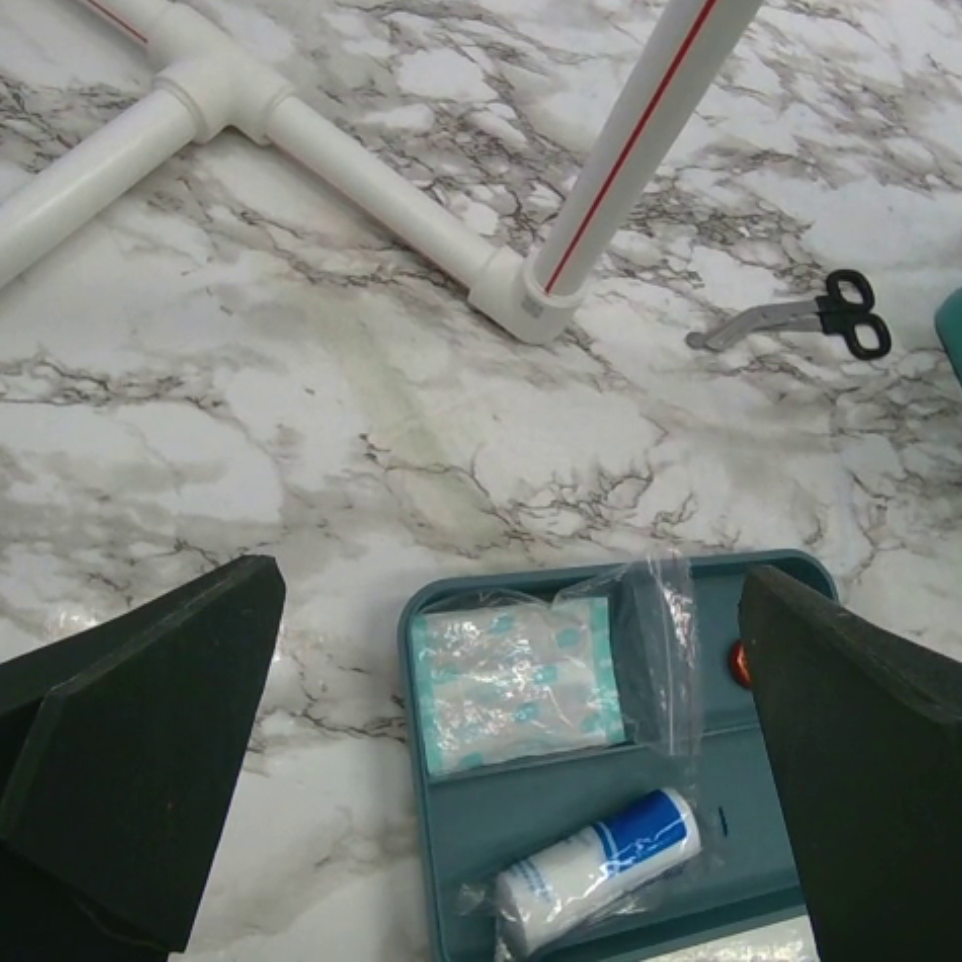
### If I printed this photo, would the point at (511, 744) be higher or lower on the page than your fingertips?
Lower

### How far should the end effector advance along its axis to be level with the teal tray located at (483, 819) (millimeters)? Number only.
22

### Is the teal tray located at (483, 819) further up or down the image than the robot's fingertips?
Down

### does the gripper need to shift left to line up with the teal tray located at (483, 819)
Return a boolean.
True

